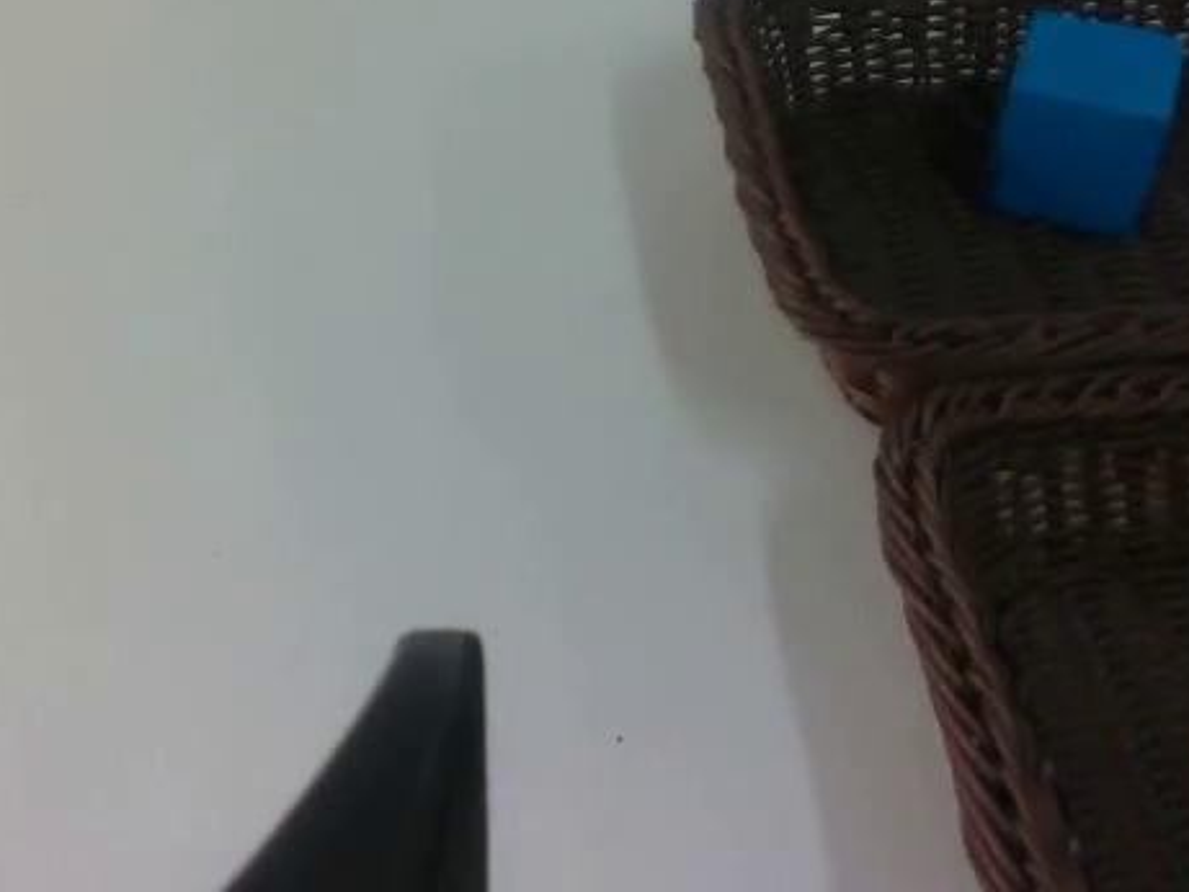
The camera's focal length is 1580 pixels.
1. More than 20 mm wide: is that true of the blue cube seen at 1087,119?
yes
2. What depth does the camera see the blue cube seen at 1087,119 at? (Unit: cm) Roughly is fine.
50
